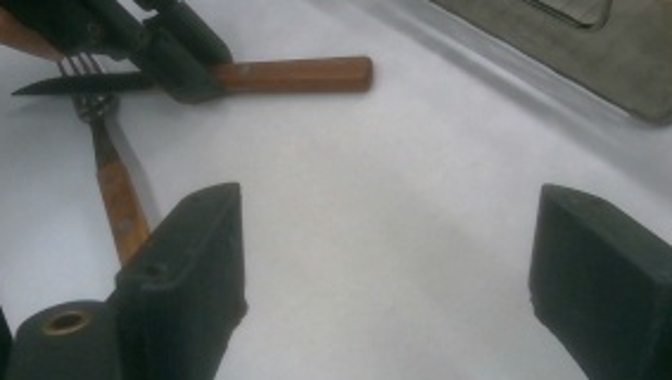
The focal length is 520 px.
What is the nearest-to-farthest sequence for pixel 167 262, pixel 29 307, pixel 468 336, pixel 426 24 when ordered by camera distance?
pixel 167 262 < pixel 468 336 < pixel 29 307 < pixel 426 24

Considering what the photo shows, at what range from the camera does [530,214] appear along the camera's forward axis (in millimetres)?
190

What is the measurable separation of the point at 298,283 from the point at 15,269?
0.13 meters

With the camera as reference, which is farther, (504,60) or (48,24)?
(504,60)

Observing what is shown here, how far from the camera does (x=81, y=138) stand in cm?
26.7

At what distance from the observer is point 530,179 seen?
19.7 centimetres

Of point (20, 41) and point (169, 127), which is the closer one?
point (20, 41)

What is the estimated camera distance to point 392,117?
228 millimetres

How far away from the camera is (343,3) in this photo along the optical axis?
274 millimetres

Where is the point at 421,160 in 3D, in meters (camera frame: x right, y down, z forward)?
(0.035, -0.012, 0.213)

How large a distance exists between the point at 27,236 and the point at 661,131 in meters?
0.28

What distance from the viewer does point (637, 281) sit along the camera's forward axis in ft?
0.23

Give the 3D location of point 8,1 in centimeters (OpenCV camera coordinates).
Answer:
(-11.8, -6.8, 18.5)

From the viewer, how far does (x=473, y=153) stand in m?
0.21

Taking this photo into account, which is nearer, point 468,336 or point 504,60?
point 468,336

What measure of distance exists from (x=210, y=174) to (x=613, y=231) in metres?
0.18

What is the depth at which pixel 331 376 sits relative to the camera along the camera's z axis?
176 mm

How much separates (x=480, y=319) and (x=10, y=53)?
319mm

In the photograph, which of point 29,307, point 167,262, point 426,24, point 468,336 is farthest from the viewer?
point 426,24

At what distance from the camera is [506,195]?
0.20m

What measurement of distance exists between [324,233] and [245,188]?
0.144 feet

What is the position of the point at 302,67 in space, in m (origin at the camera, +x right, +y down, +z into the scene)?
(-0.015, -0.057, 0.240)

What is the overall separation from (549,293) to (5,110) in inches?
12.17
